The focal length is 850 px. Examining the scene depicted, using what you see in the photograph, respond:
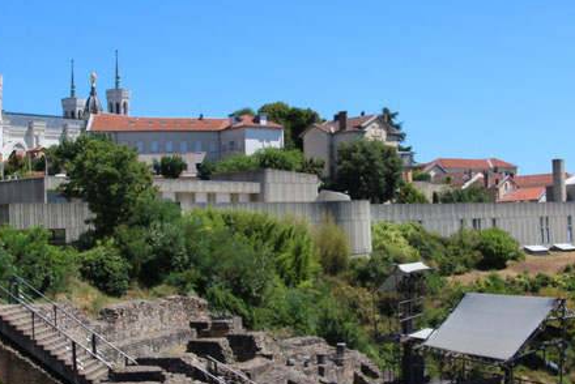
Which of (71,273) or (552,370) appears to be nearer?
(71,273)

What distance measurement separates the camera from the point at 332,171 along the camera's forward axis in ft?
231

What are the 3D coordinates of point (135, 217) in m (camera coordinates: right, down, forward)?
(-5.48, 0.92, 30.57)

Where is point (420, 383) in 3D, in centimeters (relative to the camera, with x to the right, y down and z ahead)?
(336, 486, 2153)

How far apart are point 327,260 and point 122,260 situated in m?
15.0

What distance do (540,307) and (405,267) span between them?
12999 mm

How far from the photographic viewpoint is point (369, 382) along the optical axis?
26109 mm

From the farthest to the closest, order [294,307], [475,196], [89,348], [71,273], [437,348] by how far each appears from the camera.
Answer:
[475,196]
[294,307]
[71,273]
[89,348]
[437,348]

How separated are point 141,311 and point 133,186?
8.14m

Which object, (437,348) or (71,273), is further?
(71,273)

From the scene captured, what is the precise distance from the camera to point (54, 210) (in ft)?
105

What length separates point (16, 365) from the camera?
57.4 feet

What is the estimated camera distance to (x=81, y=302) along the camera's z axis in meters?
24.9

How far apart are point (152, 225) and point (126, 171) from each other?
2131 millimetres

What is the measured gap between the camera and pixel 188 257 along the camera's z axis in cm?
3031

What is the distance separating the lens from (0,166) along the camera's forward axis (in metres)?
79.6

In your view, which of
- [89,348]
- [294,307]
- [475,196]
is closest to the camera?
[89,348]

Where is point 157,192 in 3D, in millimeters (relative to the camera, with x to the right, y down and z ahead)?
(-5217, 30, 34072)

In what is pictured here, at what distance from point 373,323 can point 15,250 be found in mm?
17413

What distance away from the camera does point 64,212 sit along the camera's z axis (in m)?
32.3

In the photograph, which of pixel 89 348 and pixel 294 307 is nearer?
pixel 89 348

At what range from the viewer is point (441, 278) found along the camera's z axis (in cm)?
4476

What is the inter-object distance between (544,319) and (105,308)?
37.7ft
